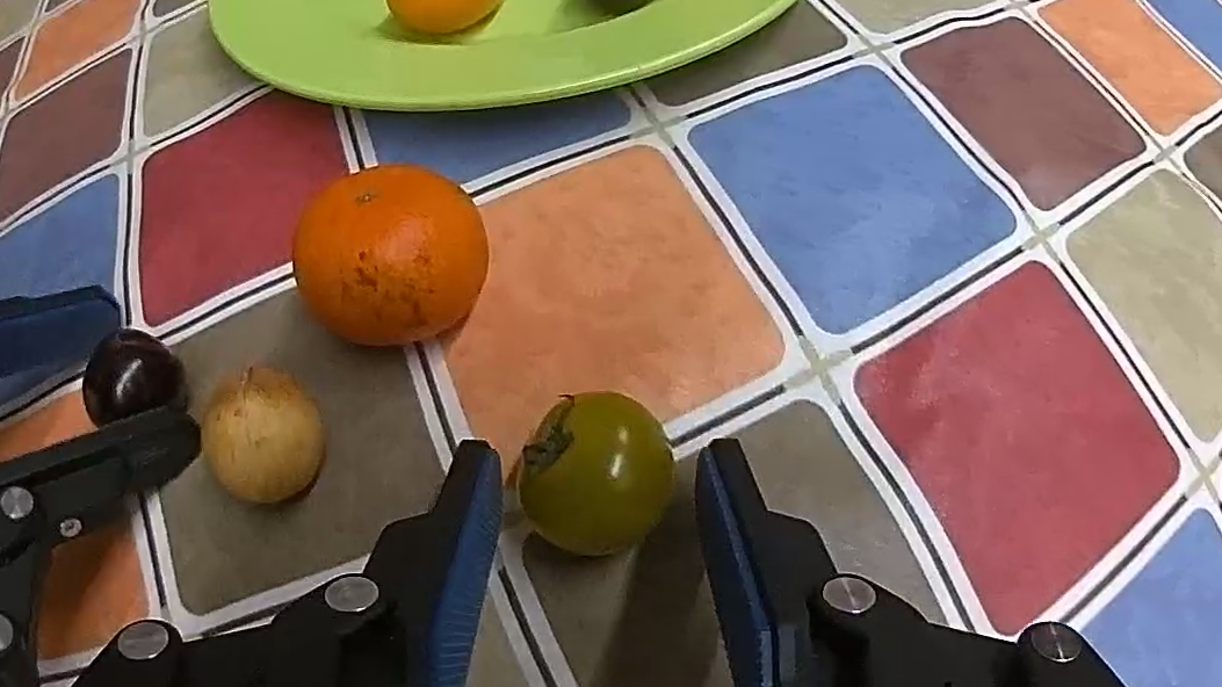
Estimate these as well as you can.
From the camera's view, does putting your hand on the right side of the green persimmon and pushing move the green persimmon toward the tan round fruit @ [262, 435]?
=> Yes.
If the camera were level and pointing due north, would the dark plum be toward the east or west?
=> West.
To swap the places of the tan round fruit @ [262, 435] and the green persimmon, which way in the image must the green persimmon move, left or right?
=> Left.
